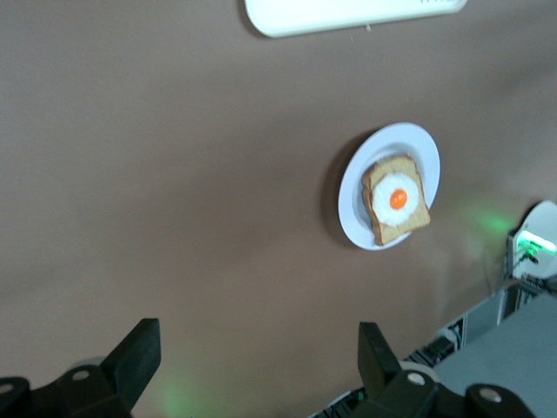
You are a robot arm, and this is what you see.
The distance between the camera and point 167,231 comes out to 0.452m.
Between point 167,231 and point 23,131, the distance is 0.191m.
Point 533,212 lies at roughly 0.844m from the camera.
The photo places point 193,375 at a depth of 0.557m.
Point 172,85 is at a depth of 0.393m.
The photo places point 23,131 at a depth of 0.346m.
